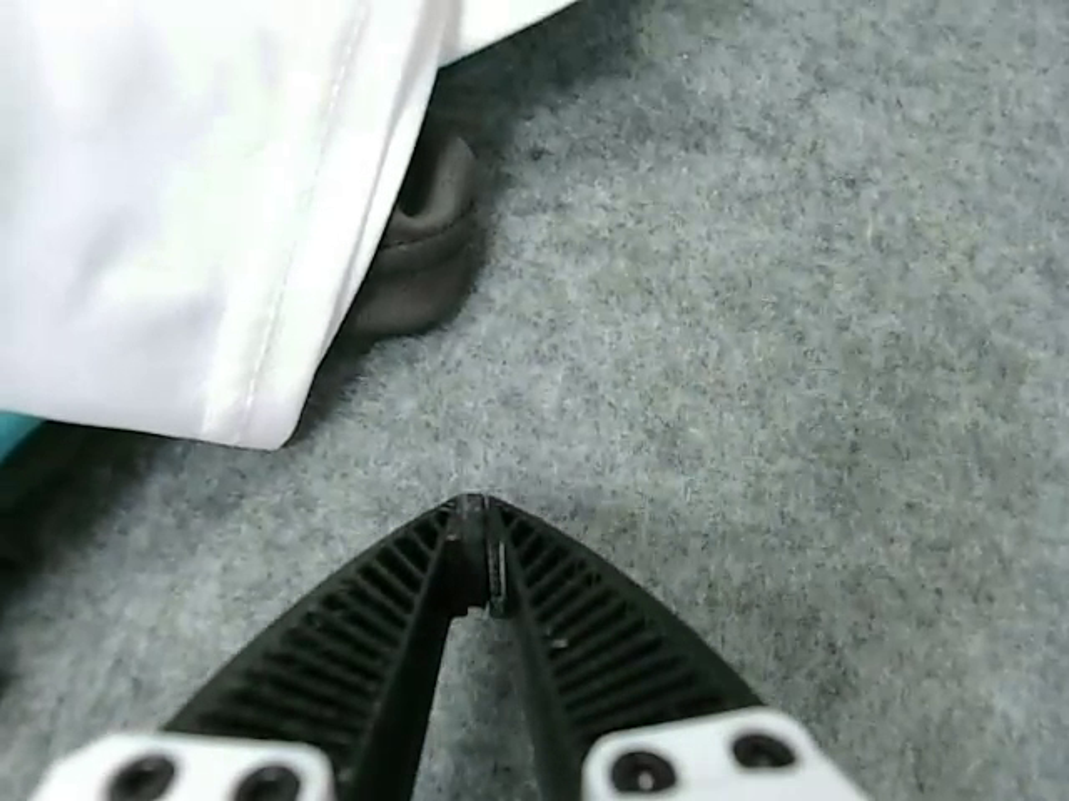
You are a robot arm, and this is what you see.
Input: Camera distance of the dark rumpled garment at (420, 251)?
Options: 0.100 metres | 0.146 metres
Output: 0.146 metres
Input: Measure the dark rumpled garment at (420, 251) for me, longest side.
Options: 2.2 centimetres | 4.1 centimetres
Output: 4.1 centimetres
